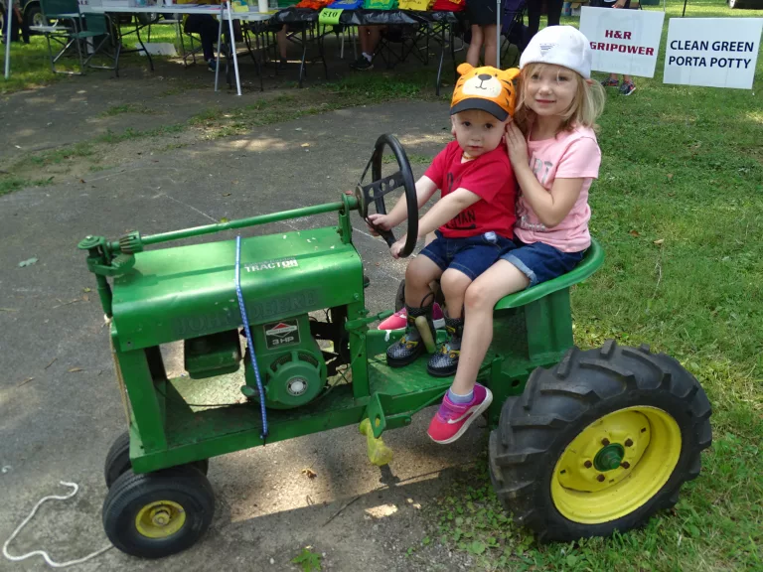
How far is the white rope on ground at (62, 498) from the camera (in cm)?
212.9
